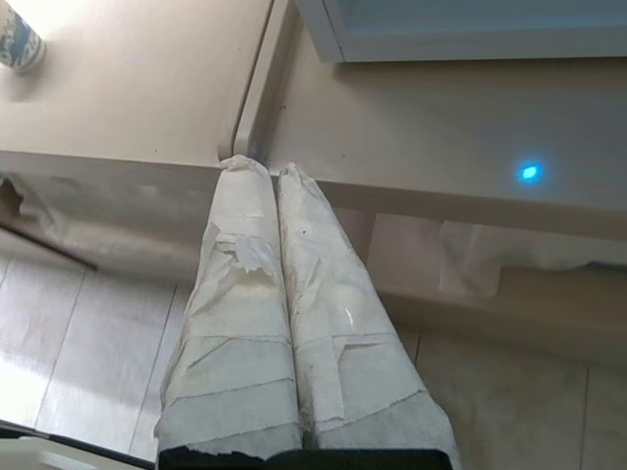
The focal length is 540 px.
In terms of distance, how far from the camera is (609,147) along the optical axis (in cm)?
41.7

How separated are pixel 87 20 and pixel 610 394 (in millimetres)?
1145

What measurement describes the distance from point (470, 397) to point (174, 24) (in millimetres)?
987

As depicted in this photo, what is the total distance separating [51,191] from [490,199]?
937mm

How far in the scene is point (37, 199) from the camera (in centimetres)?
111.1

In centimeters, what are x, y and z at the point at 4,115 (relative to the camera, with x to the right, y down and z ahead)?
(-37.6, -14.6, 61.3)

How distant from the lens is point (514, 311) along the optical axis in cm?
86.8

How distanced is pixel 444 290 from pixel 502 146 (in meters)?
0.497

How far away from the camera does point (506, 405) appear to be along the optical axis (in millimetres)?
1203

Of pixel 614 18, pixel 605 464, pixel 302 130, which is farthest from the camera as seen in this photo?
pixel 605 464

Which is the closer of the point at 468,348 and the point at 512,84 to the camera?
the point at 512,84

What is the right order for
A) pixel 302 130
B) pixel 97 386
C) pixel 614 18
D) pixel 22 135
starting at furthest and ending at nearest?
pixel 97 386 → pixel 22 135 → pixel 302 130 → pixel 614 18

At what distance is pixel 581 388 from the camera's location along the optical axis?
3.849ft

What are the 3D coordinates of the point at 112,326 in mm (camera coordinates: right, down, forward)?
(-577, 263, 1507)

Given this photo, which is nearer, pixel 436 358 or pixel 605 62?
pixel 605 62

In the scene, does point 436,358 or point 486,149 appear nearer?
point 486,149

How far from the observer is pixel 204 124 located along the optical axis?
1.714ft

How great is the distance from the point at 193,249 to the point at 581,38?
0.764m

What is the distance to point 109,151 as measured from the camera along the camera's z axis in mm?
545

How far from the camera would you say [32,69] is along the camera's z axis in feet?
2.048

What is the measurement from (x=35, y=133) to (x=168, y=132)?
0.602 feet

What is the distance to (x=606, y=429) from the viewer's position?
45.18 inches

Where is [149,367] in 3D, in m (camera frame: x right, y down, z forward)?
(-0.447, 0.362, 1.446)
